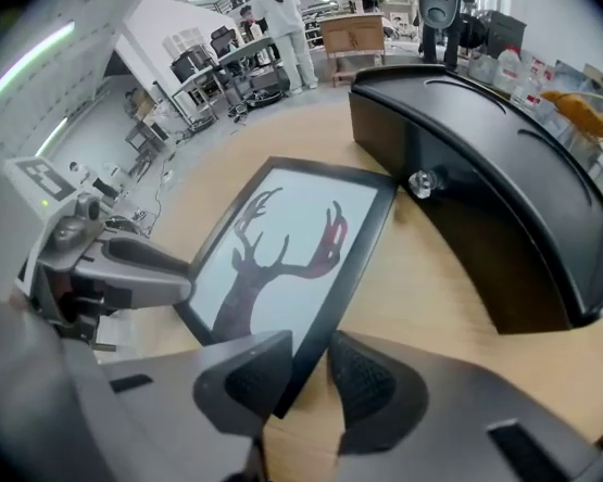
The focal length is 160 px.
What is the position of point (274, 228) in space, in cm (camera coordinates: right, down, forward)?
(-2.5, -1.1, 14.6)

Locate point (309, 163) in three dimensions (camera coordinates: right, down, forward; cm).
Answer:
(0.8, -8.4, 16.7)

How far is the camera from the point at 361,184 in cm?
14.1

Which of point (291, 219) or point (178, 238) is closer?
point (291, 219)

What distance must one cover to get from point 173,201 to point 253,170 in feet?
0.599

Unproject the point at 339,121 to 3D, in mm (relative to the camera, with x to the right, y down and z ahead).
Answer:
(55, -181, 211)

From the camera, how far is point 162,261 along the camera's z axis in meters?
0.139

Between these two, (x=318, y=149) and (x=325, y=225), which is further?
(x=318, y=149)

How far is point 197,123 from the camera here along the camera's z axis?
6.864ft

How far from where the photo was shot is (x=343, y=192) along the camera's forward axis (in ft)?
0.469

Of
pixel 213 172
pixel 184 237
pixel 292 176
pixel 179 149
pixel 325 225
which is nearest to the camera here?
pixel 325 225

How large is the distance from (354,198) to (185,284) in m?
0.176

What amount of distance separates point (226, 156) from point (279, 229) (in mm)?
217

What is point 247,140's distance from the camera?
0.268 m

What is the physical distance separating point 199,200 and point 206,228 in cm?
7.1

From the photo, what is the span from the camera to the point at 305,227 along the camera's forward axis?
13.7 centimetres

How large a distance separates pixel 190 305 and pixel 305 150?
222mm

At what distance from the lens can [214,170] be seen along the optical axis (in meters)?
0.253

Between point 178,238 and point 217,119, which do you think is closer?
point 178,238

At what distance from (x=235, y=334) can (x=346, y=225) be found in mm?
128

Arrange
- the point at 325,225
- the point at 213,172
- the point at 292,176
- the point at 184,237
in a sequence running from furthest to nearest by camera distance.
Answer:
the point at 213,172 → the point at 184,237 → the point at 292,176 → the point at 325,225

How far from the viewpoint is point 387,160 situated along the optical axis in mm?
133

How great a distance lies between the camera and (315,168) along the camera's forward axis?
162 millimetres
